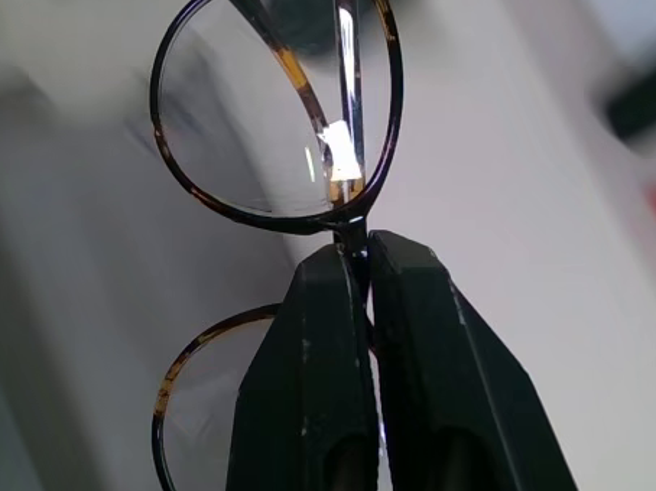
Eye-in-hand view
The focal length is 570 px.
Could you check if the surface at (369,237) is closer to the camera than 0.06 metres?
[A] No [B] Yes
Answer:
A
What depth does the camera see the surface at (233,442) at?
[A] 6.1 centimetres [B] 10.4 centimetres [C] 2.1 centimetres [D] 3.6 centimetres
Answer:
A
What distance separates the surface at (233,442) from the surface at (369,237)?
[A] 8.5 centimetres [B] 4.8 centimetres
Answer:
B
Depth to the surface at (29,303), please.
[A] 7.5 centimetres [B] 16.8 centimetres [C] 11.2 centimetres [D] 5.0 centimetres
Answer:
B
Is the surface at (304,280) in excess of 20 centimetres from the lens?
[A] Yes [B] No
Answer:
B
